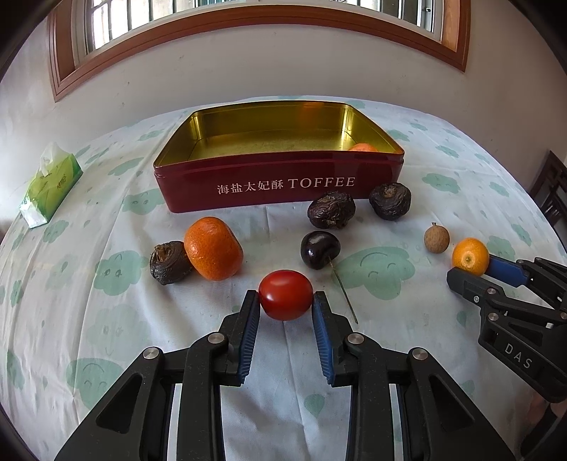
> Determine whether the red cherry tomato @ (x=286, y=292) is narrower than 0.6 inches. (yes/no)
No
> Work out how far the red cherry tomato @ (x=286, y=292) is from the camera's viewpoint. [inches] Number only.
4.3
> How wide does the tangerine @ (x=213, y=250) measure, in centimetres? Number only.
3.1
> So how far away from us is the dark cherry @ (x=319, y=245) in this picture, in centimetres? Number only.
14.2
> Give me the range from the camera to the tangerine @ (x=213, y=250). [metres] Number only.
0.122
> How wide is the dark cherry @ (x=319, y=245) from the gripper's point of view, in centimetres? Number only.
2.7
